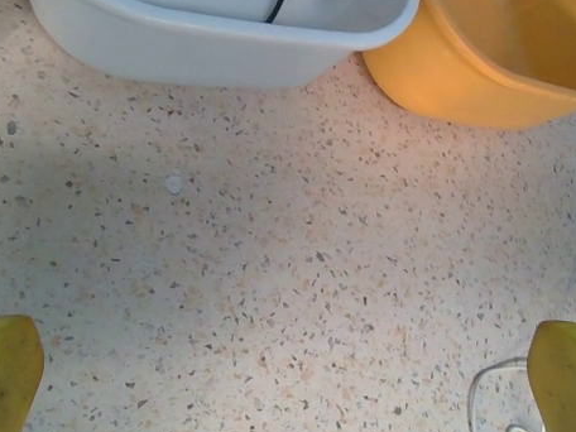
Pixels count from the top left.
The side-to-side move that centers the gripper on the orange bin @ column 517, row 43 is 6 inches to the right.
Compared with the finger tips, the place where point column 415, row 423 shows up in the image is lower.
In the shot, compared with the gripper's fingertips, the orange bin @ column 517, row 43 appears higher.
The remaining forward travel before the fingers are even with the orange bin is 11 inches.
